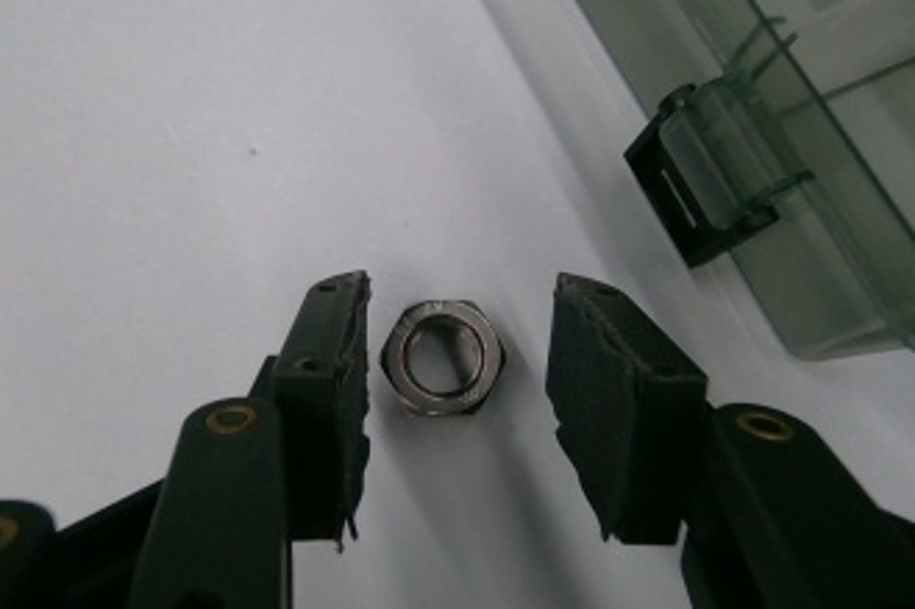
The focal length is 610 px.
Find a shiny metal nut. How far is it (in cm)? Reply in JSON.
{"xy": [446, 323], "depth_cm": 12.0}
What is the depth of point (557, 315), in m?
0.092
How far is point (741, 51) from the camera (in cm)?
9.1
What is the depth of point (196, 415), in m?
0.066
